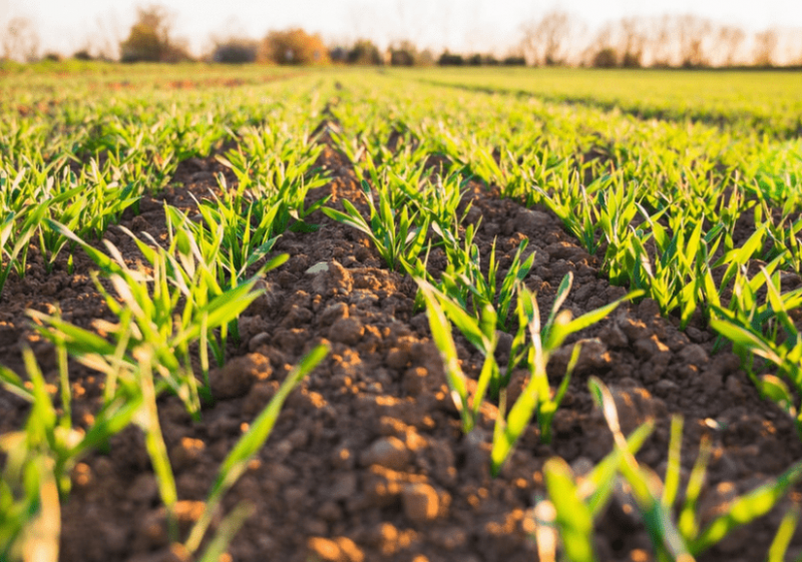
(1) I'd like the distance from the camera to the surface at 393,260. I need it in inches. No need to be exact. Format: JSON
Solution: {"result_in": 22}
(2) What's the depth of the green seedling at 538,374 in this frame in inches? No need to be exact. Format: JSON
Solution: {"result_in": 12}
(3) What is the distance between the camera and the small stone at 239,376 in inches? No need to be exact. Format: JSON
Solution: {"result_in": 16}
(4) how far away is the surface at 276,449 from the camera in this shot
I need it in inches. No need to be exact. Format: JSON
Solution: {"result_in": 13}
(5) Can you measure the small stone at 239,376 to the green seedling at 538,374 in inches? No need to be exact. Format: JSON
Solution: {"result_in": 7}
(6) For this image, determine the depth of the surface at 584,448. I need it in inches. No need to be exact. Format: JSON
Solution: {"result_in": 14}
